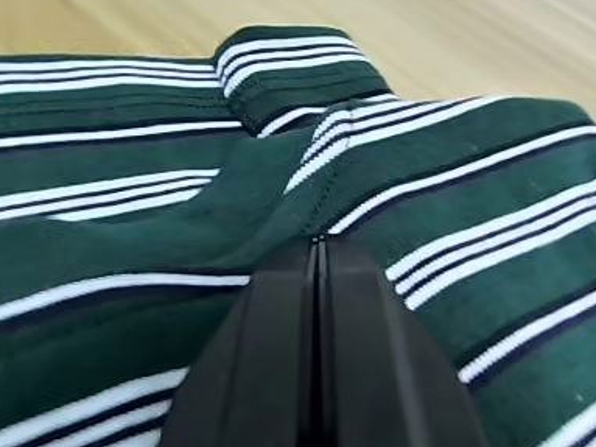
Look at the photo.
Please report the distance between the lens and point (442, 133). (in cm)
13.4 cm

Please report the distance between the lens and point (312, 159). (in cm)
12.0 cm

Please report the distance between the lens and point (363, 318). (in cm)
6.9 cm

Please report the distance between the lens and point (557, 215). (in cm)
13.2 cm

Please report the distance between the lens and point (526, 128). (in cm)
14.3 cm

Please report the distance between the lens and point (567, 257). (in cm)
12.6 cm

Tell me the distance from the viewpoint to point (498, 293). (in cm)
11.5 cm

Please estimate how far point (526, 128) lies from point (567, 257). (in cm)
4.3 cm

